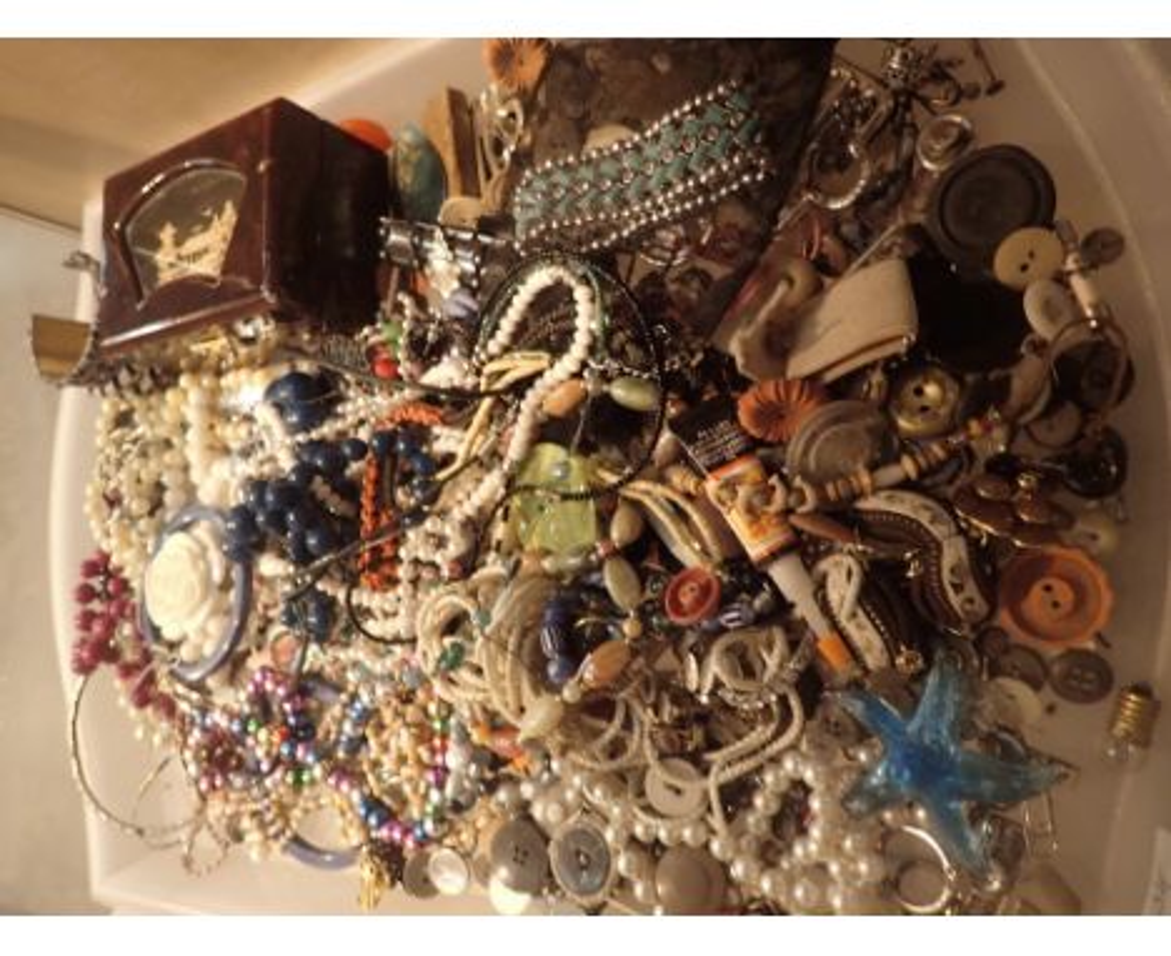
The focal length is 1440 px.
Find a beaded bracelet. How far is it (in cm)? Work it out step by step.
Location: (646, 176)
Opposite edges: (519, 231), (759, 128)
Size in pixels = √((759 - 519)² + (231 - 128)²) = 261 px
Physical size ≈ 7.5 cm
Distance from the camera = focal length × physical size / size in pixels = 1440 × 7.5 / 261 = 41.4 cm
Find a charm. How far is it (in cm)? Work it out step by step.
Location: (939, 764)
Opposite edges: (844, 691), (1019, 802)
Size in pixels = √((1019 - 844)² + (802 - 691)²) = 207 px
Physical size ≈ 5.5 cm
Distance from the camera = focal length × physical size / size in pixels = 1440 × 5.5 / 207 = 38.3 cm
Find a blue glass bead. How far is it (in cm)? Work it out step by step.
Location: (419, 176)
Opposite edges: (409, 123), (426, 221)
Size in pixels = √((426 - 409)² + (221 - 123)²) = 99 px
Physical size ≈ 3.5 cm
Distance from the camera = focal length × physical size / size in pixels = 1440 × 3.5 / 99 = 50.9 cm
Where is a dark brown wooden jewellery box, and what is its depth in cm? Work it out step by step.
Location: (243, 231)
Opposite edges: (106, 281), (386, 178)
Size in pixels = √((386 - 106)² + (281 - 178)²) = 298 px
Physical size ≈ 10.5 cm
Distance from the camera = focal length × physical size / size in pixels = 1440 × 10.5 / 298 = 50.7 cm
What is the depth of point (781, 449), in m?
0.41
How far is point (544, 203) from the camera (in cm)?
43.1
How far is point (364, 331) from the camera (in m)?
0.51
